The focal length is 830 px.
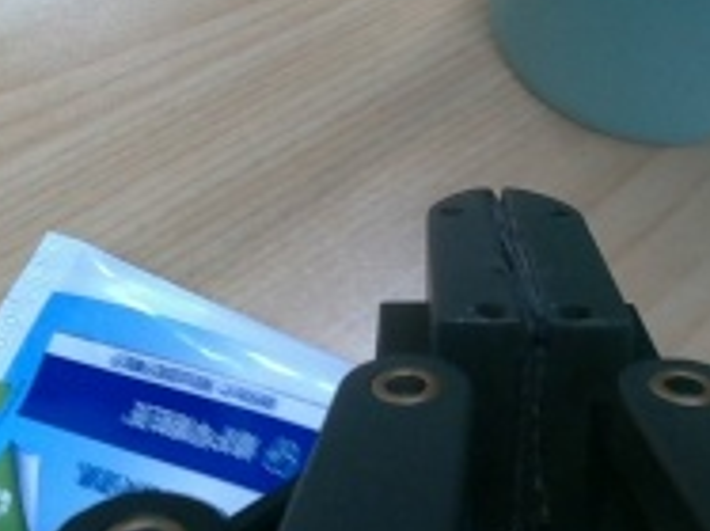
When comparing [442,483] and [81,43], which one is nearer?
[442,483]

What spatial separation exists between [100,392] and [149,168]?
5.3 centimetres

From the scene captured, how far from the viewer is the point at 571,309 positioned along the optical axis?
3.34 inches

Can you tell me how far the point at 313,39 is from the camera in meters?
0.182

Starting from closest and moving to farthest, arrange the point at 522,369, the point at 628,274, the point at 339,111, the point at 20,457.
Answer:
1. the point at 522,369
2. the point at 20,457
3. the point at 628,274
4. the point at 339,111

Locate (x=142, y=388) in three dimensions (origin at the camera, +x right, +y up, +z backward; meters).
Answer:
(-0.032, -0.019, -0.131)

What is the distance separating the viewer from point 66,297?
0.145 metres

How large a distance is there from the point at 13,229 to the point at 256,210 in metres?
0.046

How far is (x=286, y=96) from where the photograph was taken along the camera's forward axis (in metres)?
0.175

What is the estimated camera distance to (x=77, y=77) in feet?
0.590

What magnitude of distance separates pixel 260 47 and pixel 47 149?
0.048 metres

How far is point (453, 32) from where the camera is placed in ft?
0.592

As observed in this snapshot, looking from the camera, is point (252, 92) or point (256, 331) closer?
point (256, 331)

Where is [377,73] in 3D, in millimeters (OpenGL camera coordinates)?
(5, 41, -177)

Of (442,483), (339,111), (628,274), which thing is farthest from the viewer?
(339,111)

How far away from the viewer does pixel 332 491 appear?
6.4 cm

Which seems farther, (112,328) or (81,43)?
(81,43)

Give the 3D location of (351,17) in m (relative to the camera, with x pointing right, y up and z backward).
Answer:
(0.000, 0.055, -0.184)

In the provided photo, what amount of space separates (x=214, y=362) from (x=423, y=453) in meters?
0.069

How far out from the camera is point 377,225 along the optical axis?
160 millimetres

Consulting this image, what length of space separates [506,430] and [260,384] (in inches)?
2.03

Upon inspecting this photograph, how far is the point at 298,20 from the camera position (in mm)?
184
